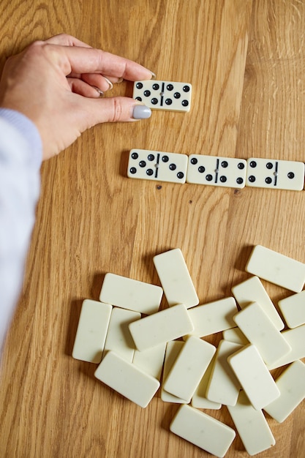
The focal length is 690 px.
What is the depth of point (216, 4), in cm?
57.7
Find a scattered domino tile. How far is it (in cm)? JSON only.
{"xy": [254, 376], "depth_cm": 53.4}
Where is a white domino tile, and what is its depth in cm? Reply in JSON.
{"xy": [251, 426], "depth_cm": 54.3}
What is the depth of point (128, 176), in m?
0.567
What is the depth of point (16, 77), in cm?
52.3
